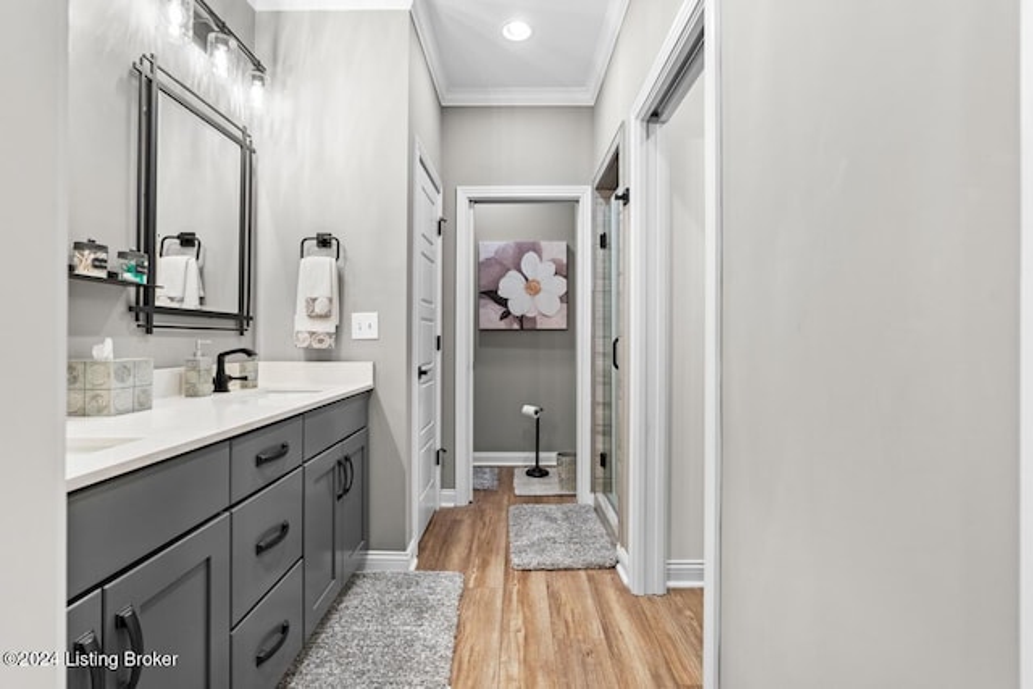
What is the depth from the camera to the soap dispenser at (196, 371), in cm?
198.1
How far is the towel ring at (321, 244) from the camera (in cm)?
247.7
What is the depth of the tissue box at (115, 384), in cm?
150.1
